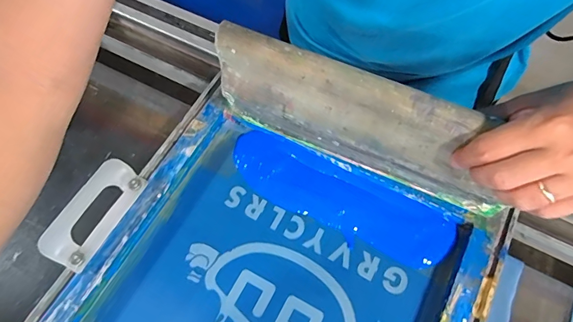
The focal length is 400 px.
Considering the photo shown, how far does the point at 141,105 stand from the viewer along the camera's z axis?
55.1 centimetres

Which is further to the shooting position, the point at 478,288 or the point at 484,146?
the point at 478,288

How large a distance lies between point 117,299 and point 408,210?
0.33m

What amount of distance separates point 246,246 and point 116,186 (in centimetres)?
16.1

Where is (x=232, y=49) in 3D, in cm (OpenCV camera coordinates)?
(-4.6, -9.5, 34.4)

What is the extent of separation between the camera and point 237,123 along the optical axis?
526 millimetres

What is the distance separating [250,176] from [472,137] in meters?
0.26

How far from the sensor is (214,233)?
0.46 m

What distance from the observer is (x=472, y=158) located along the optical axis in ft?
0.99

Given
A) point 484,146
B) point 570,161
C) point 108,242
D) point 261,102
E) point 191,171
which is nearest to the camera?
point 570,161

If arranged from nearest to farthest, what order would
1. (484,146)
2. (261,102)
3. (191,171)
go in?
(484,146)
(261,102)
(191,171)

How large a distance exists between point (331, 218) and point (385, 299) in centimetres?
10.3

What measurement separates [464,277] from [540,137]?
196mm

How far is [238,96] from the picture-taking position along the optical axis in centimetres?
39.8

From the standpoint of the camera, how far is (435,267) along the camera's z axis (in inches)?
17.26

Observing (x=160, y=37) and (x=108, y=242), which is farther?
(x=160, y=37)

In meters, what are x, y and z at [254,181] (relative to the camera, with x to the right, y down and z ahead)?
(-0.039, 0.025, 0.486)

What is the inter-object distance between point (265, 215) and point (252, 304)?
0.10m

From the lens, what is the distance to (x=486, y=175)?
0.977 feet

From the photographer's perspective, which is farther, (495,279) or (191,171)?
(191,171)

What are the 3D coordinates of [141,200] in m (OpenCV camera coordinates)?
(-0.163, 0.045, 0.456)

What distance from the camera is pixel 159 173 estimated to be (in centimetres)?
47.3

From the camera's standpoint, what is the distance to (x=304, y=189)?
1.571 feet
